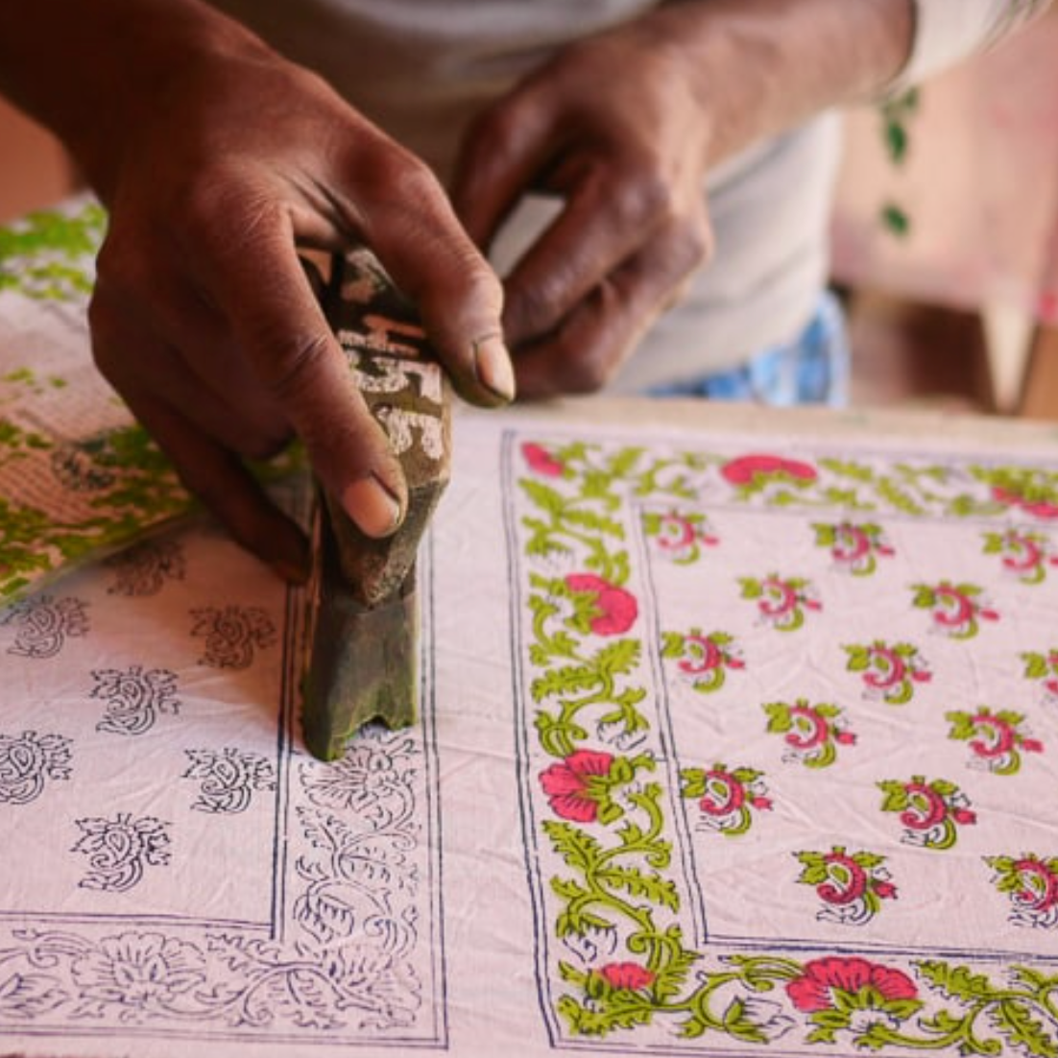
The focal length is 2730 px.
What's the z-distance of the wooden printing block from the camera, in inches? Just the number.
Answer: 33.6
